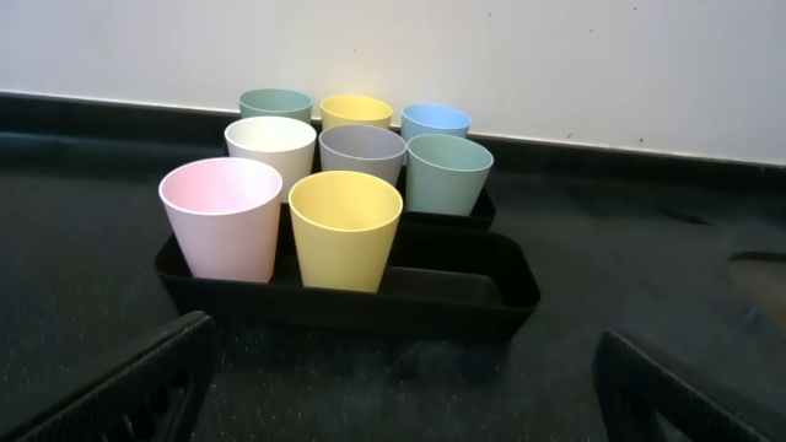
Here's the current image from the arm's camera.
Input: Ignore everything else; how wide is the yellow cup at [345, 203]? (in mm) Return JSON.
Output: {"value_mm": 63}
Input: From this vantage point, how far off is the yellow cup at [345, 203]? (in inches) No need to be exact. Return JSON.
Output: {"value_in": 12}
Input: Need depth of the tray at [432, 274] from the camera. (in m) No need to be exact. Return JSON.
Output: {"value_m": 0.34}
